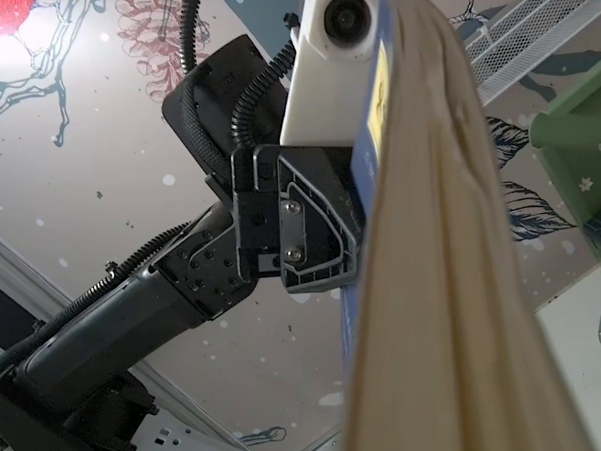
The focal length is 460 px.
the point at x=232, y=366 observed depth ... 82.3cm
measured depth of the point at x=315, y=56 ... 22.5cm
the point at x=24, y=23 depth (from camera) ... 69.4cm
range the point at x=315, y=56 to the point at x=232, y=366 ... 67.9cm
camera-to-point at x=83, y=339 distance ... 39.1cm
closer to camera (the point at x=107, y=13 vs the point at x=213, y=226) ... the point at x=213, y=226
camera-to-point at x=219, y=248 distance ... 33.0cm
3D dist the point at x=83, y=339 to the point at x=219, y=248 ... 13.9cm
